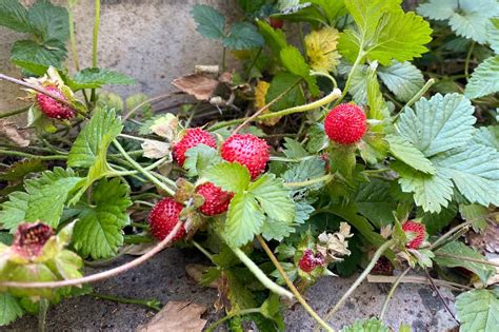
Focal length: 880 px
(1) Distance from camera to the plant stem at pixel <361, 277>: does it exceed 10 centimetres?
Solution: yes
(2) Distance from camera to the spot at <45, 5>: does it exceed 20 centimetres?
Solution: yes
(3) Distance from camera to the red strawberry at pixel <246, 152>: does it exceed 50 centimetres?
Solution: no
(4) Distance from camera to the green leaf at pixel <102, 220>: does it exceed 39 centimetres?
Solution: no
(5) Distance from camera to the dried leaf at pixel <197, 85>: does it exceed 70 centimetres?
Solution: no
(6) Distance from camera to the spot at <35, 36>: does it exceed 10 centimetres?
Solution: yes
